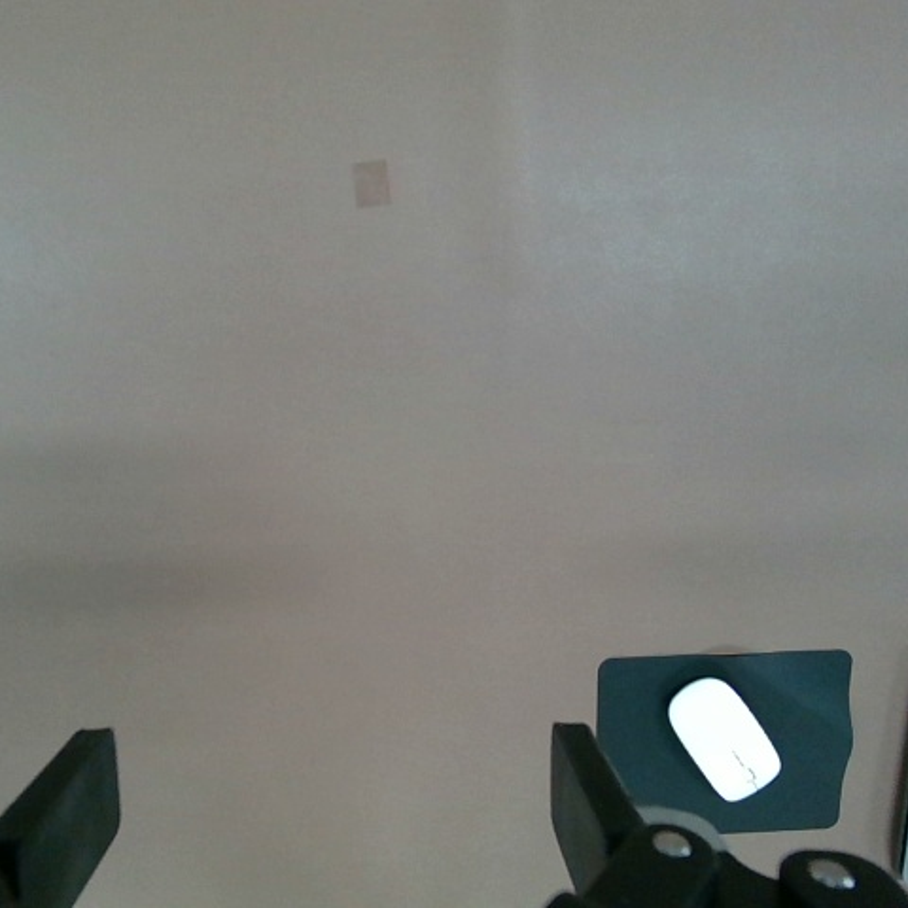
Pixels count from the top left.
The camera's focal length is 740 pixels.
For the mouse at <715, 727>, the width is 5.7 cm.
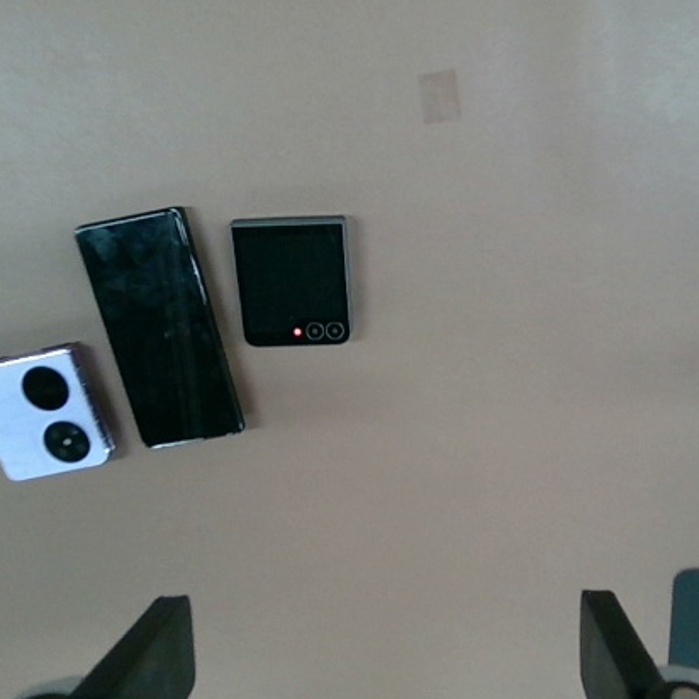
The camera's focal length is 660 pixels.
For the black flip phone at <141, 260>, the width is 7.3 cm.
